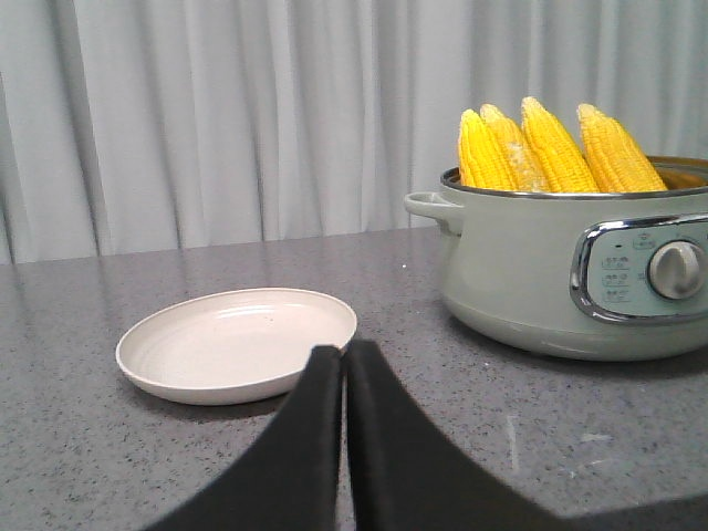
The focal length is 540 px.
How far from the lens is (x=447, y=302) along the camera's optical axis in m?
0.48

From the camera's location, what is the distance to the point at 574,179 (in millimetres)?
524

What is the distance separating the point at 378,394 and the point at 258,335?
410mm

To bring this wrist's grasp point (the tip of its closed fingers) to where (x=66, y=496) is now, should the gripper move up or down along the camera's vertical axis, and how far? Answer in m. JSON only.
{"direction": "down", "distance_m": 0.114}

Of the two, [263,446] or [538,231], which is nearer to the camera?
[263,446]

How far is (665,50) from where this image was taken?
90.9 centimetres

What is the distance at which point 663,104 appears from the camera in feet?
3.05

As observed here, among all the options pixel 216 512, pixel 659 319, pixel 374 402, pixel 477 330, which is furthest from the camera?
pixel 477 330

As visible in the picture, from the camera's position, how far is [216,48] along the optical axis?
2.614ft

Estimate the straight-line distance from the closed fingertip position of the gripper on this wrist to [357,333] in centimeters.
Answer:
38.7

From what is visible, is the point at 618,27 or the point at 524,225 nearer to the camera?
the point at 524,225

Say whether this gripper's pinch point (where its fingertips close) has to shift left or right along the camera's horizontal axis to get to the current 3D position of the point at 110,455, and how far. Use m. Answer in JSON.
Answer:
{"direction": "left", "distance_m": 0.147}

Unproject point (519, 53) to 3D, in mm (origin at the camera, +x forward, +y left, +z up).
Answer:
(870, -278, 297)

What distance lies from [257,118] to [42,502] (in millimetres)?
634

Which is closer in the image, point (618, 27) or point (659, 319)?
point (659, 319)

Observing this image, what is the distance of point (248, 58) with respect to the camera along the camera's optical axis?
2.712 ft

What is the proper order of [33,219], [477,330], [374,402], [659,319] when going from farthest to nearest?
[33,219], [477,330], [659,319], [374,402]

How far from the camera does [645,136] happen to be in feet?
3.10

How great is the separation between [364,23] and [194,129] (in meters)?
0.30

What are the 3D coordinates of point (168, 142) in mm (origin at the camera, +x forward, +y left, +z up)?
(840, 263, 153)

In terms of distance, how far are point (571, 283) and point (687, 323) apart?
82 millimetres

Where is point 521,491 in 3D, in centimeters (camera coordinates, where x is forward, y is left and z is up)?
(29.9, -9.6, -13.4)

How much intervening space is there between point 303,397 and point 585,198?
0.34 meters

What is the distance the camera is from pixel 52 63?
77.6cm

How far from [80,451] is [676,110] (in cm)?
98.3

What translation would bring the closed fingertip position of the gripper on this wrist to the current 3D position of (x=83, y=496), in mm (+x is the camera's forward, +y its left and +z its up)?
(195, 147, -113)

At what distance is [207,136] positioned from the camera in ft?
2.69
